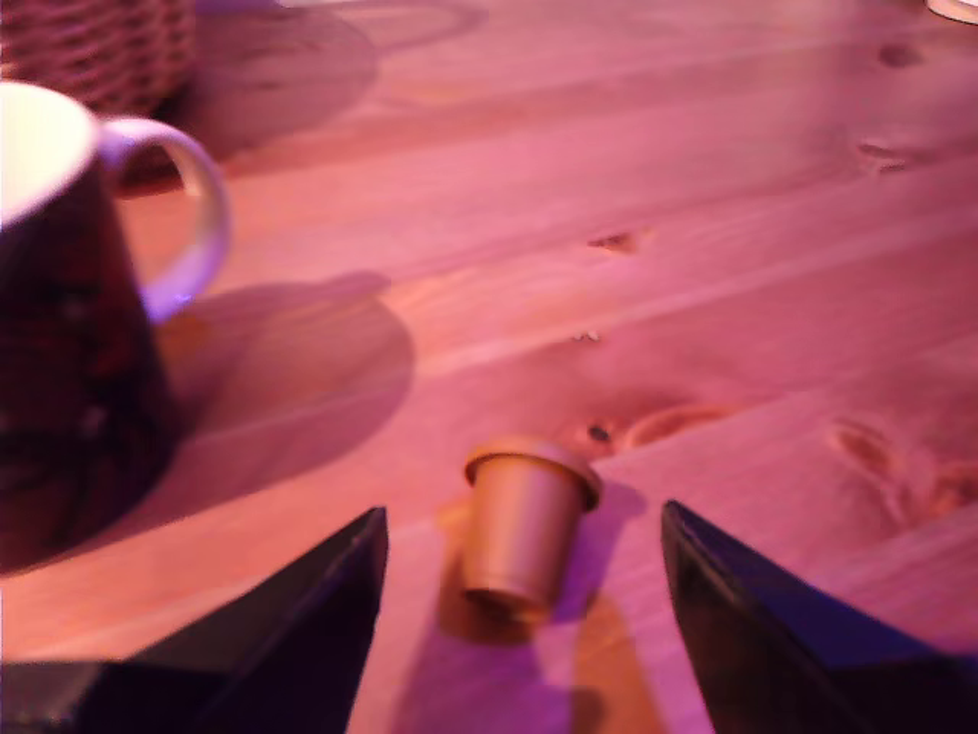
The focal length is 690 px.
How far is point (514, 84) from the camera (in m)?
0.348
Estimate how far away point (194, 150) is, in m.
0.169
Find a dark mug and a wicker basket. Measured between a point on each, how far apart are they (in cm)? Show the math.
Dark mug: pixel (89, 419), depth ≈ 13.8 cm
Wicker basket: pixel (116, 54), depth ≈ 25.3 cm
Gap in the image plane ≈ 13.6 cm
Depth gap = 25.3 − 13.8 = 11.5 cm
Straight-line distance = √(gap in the image plane² + depth gap²) = √(13.6² + 11.5²) = 17.8 cm
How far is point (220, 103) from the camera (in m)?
0.326
